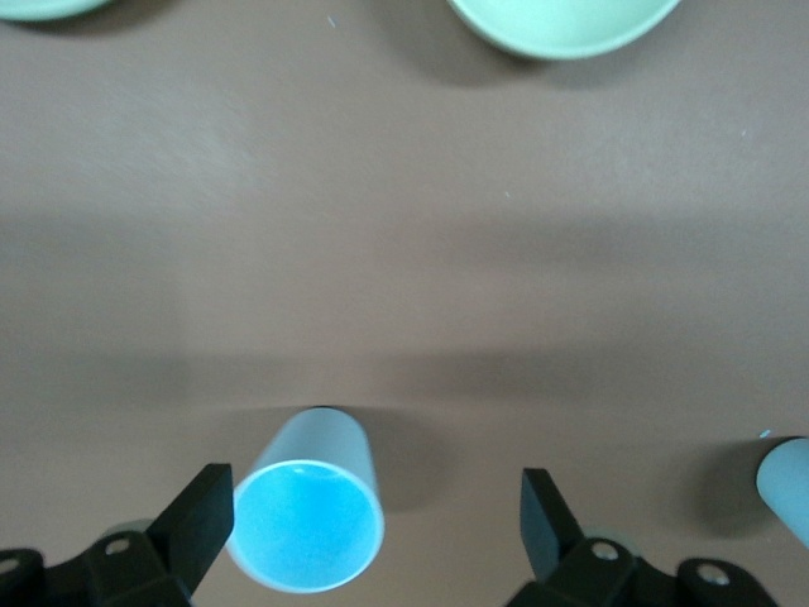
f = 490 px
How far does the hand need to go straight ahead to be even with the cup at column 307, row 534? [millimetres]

111 millimetres.

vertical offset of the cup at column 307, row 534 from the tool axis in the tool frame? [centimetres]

Down 7.8 centimetres.

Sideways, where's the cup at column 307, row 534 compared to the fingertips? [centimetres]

Left 4.8 centimetres.

